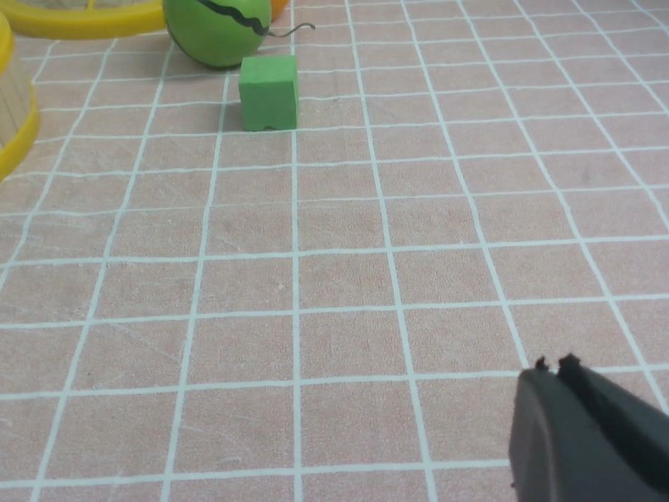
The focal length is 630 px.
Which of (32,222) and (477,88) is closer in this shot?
(32,222)

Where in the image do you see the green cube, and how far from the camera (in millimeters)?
(267, 92), 390 millimeters

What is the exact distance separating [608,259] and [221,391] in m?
0.20

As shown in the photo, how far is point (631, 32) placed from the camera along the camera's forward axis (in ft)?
1.64

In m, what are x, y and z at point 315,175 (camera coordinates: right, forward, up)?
(-0.011, 0.373, 0.045)

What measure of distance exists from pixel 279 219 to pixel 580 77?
247 mm

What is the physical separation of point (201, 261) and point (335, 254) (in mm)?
69

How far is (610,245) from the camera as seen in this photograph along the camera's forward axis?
325mm

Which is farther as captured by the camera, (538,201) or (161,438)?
(538,201)

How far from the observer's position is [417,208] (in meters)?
0.35

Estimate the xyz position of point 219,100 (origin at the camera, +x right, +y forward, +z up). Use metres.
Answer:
(-0.079, 0.437, 0.104)

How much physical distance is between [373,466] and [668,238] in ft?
0.65

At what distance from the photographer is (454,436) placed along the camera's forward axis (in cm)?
24.6

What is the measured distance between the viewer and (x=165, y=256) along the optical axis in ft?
1.06

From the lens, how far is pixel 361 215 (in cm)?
34.6

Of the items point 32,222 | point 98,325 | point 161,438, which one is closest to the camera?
point 161,438

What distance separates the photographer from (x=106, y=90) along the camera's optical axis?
0.45 meters

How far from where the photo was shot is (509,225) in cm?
33.7
